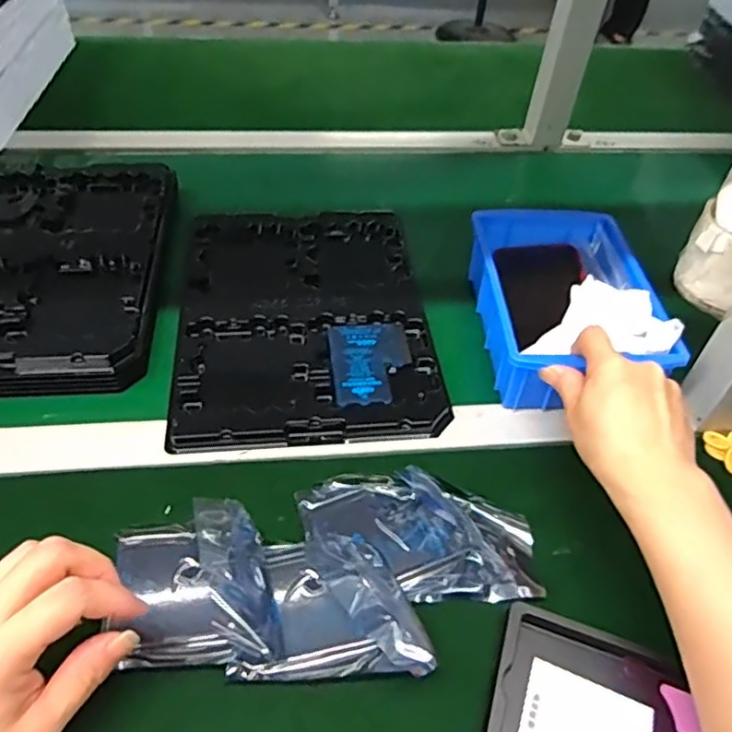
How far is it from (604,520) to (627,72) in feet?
2.882

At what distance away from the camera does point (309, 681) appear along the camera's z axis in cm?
35.7

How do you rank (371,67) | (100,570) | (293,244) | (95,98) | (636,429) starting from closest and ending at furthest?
(100,570)
(636,429)
(293,244)
(95,98)
(371,67)

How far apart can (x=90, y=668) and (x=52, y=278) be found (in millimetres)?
355

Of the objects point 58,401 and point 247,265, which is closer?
point 58,401

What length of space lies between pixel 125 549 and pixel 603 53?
108.6 centimetres

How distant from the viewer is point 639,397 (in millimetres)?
384

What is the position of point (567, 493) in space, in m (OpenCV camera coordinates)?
(0.143, 0.090, 0.449)

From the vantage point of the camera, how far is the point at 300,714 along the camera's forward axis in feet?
1.132

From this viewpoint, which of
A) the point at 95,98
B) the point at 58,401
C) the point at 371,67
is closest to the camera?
the point at 58,401

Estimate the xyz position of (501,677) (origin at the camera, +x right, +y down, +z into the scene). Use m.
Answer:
(0.075, 0.172, 0.351)

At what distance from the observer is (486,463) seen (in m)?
0.469

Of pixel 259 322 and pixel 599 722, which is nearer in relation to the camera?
pixel 599 722

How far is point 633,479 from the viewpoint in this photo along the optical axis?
36.3 cm

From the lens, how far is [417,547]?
407 millimetres

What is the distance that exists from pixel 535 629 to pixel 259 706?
16.2cm

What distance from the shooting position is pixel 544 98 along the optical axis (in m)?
0.781

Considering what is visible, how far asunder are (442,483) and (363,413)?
0.263 ft

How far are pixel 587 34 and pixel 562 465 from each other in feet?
1.754

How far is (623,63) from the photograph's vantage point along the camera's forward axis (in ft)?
3.460

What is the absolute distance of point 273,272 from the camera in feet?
1.951

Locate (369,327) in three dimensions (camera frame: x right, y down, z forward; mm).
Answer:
(3, -34, 559)

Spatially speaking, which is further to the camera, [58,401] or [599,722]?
[58,401]
